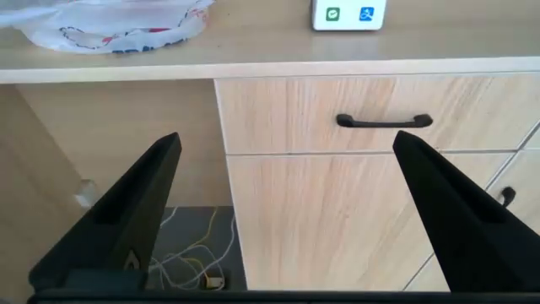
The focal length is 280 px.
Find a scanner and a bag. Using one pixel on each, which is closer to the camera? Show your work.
Scanner: at (349, 13), depth ≈ 37.4 cm
Bag: at (110, 24), depth ≈ 33.6 cm
Comparison: 33.6 < 37.4
Answer: bag
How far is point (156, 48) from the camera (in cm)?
36.1
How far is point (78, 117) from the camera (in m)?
0.96
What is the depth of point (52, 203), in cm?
104.5
